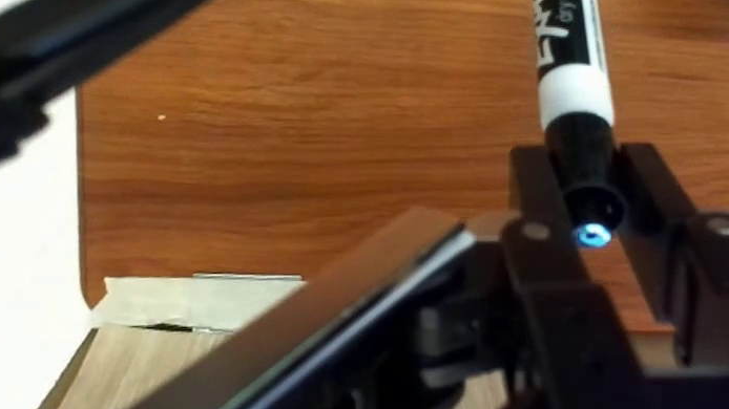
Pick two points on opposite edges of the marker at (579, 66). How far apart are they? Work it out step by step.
Physical span ≈ 1.6 cm
Edges: (537, 71), (606, 63)
Span in the image = sqrt((606 - 537)^2 + (71 - 63)^2) = 69 px
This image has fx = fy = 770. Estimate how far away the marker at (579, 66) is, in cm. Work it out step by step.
Distance from the camera = focal length * physical span / span in the image = 770 * 1.6 / 69 = 17.9 cm
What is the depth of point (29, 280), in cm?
35.1
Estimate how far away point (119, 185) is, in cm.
33.3
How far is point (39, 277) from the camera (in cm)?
35.2
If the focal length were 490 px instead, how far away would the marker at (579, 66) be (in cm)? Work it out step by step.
Distance from the camera = focal length * physical span / span in the image = 490 * 1.6 / 69 = 11.4 cm
